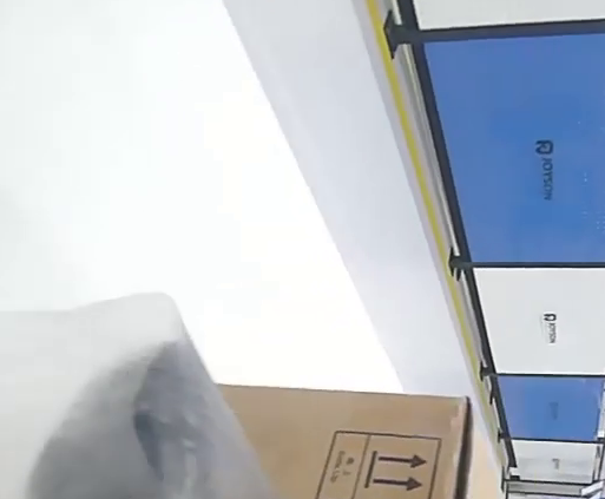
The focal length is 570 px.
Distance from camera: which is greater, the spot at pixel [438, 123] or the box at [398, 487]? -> spot at pixel [438, 123]
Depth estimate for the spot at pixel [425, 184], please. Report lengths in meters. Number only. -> 2.92
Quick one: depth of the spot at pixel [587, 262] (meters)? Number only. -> 3.09
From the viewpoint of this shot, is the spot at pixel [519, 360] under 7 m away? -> yes
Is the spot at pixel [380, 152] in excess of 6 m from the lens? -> no
